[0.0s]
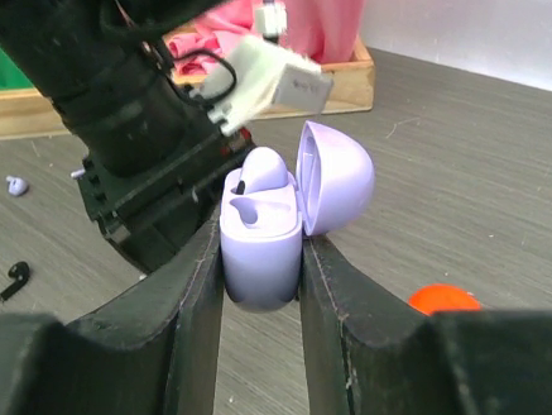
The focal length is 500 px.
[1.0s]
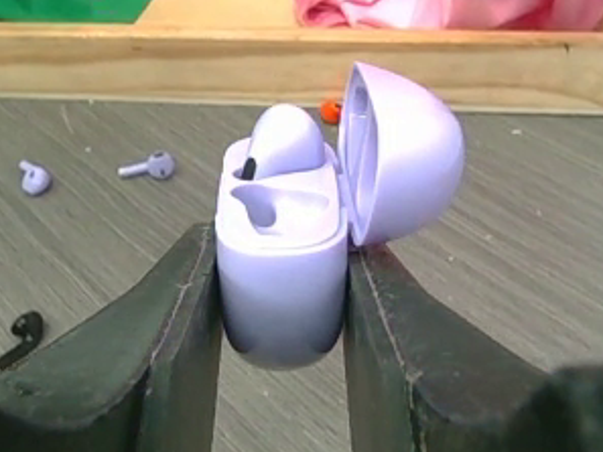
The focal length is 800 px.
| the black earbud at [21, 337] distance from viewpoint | 37.8cm. |
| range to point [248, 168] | 13.6cm. |
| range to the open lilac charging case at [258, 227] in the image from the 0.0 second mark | 11.9cm. |
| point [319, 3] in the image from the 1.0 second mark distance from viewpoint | 57.4cm. |
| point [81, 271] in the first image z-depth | 37.8cm. |
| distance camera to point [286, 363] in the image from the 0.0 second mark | 31.3cm. |
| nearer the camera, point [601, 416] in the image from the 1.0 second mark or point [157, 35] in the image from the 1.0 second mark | Point [601, 416] in the image from the 1.0 second mark. |
